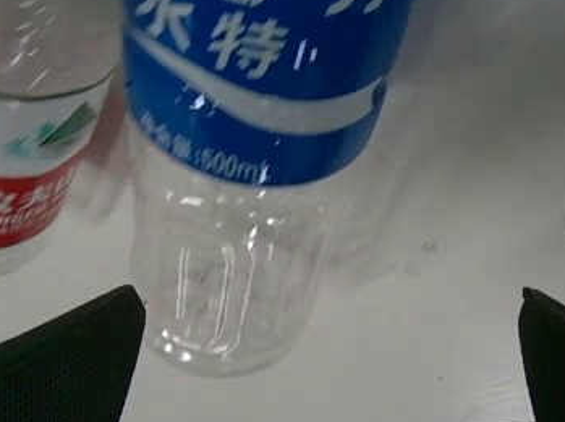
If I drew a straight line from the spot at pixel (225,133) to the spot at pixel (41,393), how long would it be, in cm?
Looks like 6.1cm.
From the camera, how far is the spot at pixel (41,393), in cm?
10.7cm.
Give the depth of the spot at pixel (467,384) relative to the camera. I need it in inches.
Depth: 10.6in.
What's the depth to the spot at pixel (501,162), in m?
Maybe 0.187m.
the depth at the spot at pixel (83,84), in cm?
18.0cm.
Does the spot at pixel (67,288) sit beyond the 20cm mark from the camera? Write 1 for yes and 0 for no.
1
